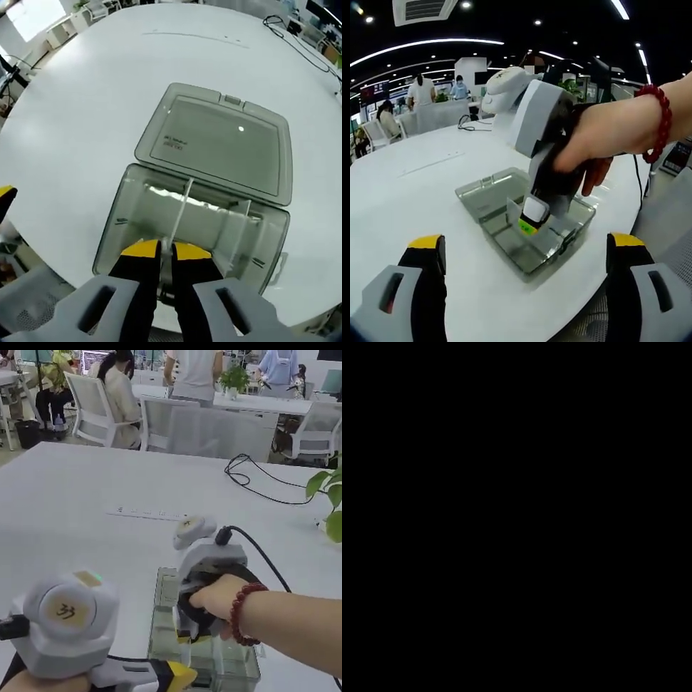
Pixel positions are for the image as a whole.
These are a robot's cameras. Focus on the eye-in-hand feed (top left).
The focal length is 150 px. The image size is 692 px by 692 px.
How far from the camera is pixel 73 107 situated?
0.221 m

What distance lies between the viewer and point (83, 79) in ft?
0.804

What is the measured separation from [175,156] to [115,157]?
3.30 inches

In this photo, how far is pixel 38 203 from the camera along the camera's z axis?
176 mm

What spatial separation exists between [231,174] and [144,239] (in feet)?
0.375

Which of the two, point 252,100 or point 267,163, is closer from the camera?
point 267,163

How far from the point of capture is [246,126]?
0.508 ft

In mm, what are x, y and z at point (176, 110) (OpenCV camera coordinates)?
(6, -70, 165)

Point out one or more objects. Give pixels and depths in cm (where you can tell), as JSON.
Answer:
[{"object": "lid", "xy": [223, 142], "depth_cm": 15.0}, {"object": "thin clear divider", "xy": [182, 204]}, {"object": "open box", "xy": [119, 222], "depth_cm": 13.8}]

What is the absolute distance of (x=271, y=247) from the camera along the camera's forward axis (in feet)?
0.362

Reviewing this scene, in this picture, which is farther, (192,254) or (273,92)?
(273,92)

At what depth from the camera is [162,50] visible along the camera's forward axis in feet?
0.810

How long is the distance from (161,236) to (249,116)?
17.5cm

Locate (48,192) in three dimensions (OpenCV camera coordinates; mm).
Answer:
(-195, 32, 180)

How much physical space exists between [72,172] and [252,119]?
251mm

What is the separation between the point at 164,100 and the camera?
16.6 cm

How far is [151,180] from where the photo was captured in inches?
6.52

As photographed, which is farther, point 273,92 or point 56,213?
point 273,92
